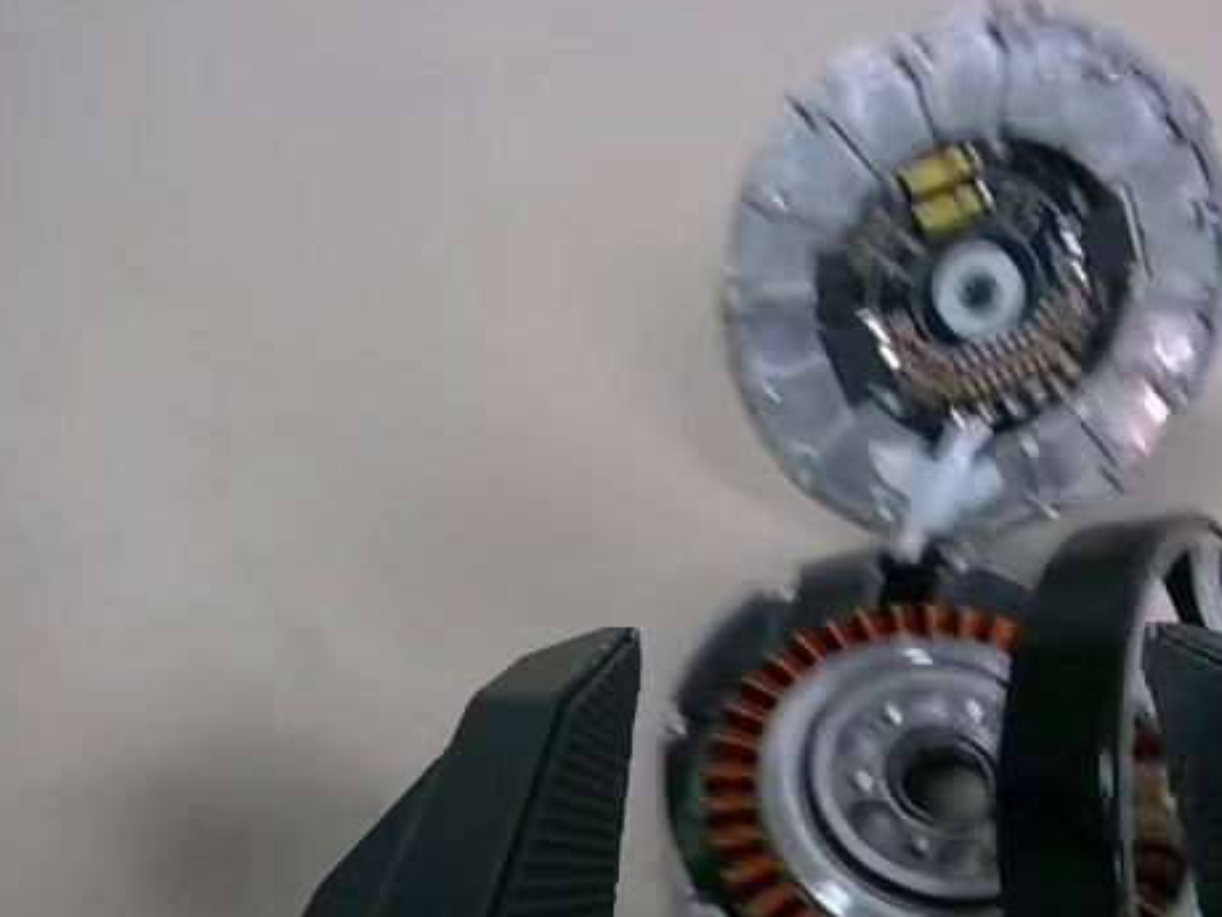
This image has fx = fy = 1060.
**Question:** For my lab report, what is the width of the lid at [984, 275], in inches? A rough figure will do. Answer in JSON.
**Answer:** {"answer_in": 4}

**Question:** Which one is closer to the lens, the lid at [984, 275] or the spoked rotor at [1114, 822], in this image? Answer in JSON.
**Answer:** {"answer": "spoked rotor"}

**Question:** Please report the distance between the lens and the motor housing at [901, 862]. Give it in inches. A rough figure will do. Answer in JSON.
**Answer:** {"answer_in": 6}

